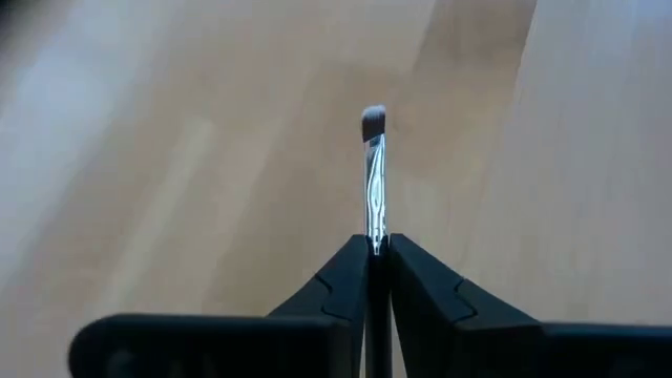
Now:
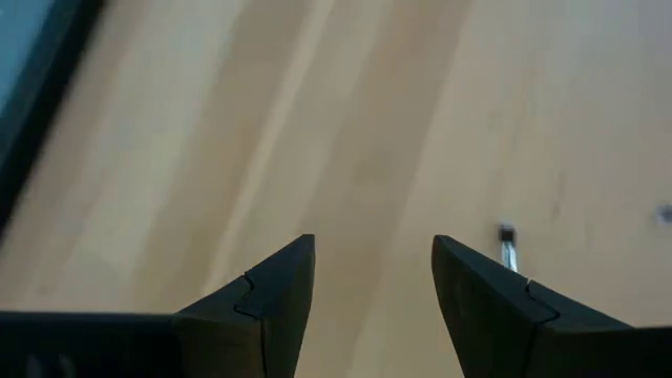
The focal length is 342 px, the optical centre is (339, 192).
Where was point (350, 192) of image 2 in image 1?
out of view
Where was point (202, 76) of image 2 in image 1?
out of view
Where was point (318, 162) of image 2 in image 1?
out of view
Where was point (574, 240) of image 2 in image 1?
out of view
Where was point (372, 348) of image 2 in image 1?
out of view
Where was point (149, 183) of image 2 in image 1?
out of view
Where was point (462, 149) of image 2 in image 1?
out of view
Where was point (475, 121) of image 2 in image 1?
out of view
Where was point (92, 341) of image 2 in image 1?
on the gripper
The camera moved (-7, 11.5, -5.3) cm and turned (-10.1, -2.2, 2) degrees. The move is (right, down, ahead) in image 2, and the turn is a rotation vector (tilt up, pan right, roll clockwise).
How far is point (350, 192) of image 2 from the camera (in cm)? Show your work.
Same point in image 1: out of view, so can't triangulate
Depth by eye ~ 19.2 cm
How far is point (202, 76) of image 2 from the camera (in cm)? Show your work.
Same point in image 1: out of view, so can't triangulate
Depth by eye ~ 21.7 cm
